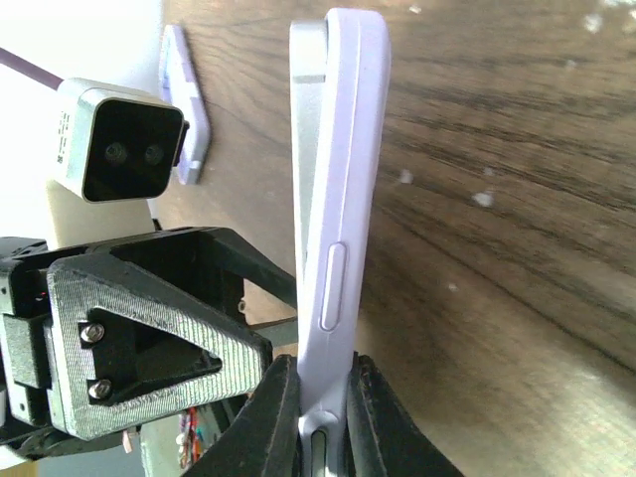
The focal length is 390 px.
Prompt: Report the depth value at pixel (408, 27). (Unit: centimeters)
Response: 13.5 centimeters

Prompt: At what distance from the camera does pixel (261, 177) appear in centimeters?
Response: 24.3 centimeters

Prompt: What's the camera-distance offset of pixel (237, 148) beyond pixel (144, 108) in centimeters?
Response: 12.7 centimeters

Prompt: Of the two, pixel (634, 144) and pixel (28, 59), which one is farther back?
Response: pixel (28, 59)

